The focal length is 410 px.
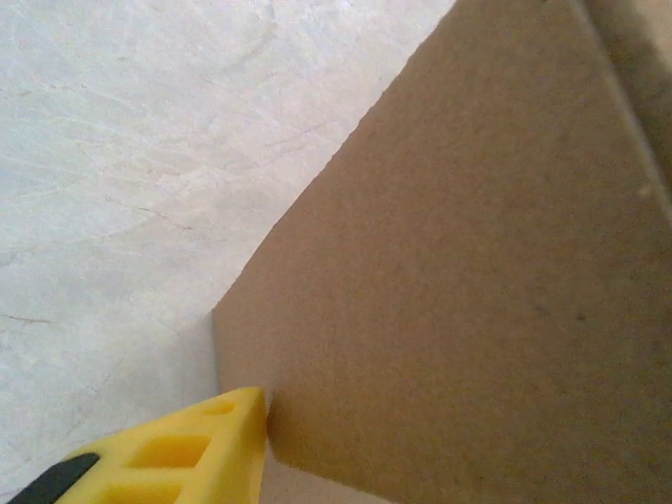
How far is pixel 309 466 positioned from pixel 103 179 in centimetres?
14.4

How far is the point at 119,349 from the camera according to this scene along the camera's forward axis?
151 millimetres

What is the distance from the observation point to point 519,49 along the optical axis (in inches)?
1.86

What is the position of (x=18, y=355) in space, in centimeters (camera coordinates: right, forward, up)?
(-10.6, 13.8, -3.5)

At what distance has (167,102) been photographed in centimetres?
19.1

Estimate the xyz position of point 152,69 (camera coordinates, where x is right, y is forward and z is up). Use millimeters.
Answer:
(-84, 193, 87)

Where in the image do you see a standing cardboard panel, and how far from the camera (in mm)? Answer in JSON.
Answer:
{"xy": [473, 263], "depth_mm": 51}

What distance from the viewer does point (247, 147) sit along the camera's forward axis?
202 millimetres

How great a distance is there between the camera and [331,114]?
0.232 metres

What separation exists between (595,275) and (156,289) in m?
0.157

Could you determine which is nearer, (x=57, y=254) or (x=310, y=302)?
(x=310, y=302)

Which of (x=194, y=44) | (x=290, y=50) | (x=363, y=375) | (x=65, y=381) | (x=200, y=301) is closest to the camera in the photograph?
(x=363, y=375)

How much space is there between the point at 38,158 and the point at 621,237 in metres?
0.190

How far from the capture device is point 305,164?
21.4 centimetres

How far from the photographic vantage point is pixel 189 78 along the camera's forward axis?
20.0cm

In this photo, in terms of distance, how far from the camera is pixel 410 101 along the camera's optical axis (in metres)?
0.061

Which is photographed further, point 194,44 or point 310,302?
point 194,44

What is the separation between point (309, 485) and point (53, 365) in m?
0.108
